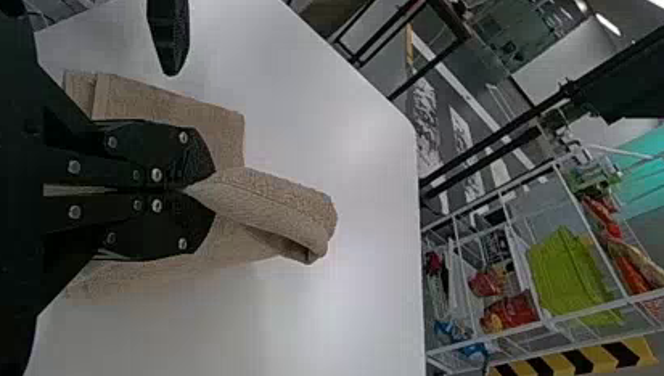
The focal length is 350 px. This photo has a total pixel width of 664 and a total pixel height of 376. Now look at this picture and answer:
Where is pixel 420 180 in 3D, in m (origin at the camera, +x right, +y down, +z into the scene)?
(0.593, -0.048, 2.338)

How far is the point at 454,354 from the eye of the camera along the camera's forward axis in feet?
5.225

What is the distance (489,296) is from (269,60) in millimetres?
1459

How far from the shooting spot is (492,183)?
13.706ft

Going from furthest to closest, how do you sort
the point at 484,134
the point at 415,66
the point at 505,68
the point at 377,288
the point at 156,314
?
1. the point at 505,68
2. the point at 484,134
3. the point at 415,66
4. the point at 377,288
5. the point at 156,314

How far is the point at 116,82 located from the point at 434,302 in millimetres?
1786

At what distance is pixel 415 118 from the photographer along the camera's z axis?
11.449ft

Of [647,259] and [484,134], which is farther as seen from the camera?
[484,134]

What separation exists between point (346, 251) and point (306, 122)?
23.1cm

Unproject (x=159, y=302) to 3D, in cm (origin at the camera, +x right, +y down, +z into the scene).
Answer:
(-14.9, 10.0, 30.1)

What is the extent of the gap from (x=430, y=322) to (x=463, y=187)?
78.89 inches

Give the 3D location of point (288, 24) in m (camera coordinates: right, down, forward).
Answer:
(-0.092, -0.346, 0.738)

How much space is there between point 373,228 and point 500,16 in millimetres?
8954

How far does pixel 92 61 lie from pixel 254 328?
1.099 ft

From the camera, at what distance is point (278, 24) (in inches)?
27.87

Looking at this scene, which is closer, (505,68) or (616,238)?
(616,238)

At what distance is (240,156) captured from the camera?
16.73 inches

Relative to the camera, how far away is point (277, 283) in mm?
391

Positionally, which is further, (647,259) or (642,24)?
(642,24)

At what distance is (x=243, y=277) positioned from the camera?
1.207ft

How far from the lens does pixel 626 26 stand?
6.423 m

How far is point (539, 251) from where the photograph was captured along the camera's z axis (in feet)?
4.887

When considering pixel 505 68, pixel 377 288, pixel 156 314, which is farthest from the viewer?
pixel 505 68
